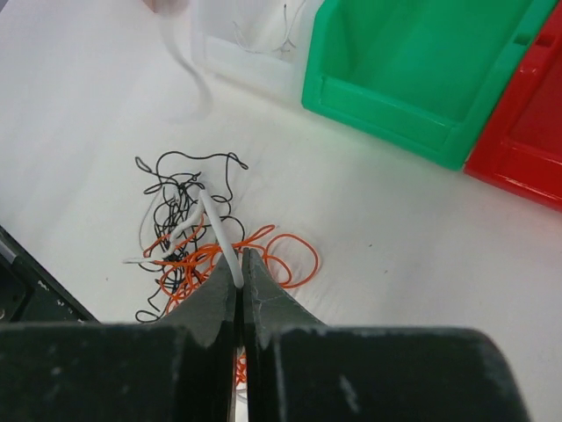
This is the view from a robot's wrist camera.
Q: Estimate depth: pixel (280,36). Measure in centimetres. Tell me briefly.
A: Measured from the camera, pixel (280,36) is 35.2 centimetres away.
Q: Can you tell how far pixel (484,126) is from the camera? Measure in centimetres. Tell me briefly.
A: The distance from the camera to pixel (484,126) is 22.8 centimetres.
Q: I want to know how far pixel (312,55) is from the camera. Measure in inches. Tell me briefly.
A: The camera sees pixel (312,55) at a depth of 10.5 inches.
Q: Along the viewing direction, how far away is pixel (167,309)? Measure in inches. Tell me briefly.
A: From the viewpoint of this photo, pixel (167,309) is 11.8 inches away.
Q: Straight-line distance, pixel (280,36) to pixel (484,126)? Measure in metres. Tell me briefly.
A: As the crow flies, pixel (280,36) to pixel (484,126) is 0.204 metres.
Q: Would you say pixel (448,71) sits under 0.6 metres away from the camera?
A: Yep
